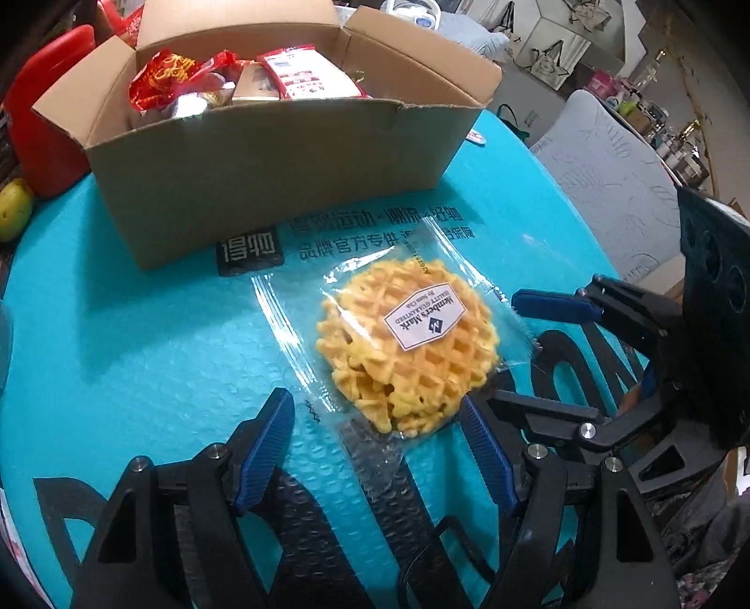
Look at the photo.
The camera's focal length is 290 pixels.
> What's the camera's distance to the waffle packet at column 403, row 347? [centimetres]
Roughly 12 centimetres.
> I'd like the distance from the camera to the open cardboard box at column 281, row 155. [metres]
Roughly 0.11 metres.
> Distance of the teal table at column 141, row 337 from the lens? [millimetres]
Roughly 110 millimetres.
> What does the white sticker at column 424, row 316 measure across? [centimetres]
Roughly 2 centimetres.
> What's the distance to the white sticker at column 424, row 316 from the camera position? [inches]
Roughly 5 inches.
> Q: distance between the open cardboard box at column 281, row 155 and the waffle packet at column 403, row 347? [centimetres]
Roughly 10 centimetres.
